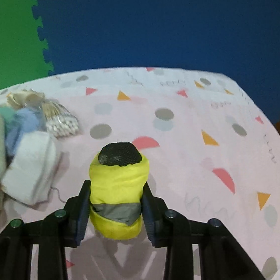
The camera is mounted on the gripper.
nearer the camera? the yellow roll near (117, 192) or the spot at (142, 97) the yellow roll near (117, 192)
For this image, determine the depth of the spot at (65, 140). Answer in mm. 195 mm
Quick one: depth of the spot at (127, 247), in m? 0.111 m
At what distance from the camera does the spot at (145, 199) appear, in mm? 96 mm
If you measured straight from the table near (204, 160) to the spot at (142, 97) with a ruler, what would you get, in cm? 16.3 cm
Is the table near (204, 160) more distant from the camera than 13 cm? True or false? true
